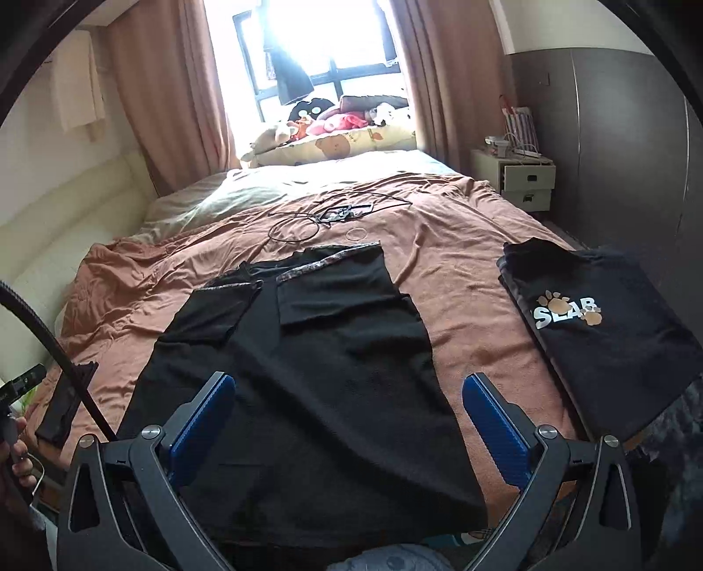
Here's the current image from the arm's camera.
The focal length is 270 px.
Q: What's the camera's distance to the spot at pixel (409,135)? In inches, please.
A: 63.7 inches
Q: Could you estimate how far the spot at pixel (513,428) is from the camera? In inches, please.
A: 2.8 inches
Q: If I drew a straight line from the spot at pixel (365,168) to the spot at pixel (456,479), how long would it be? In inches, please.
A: 55.0 inches
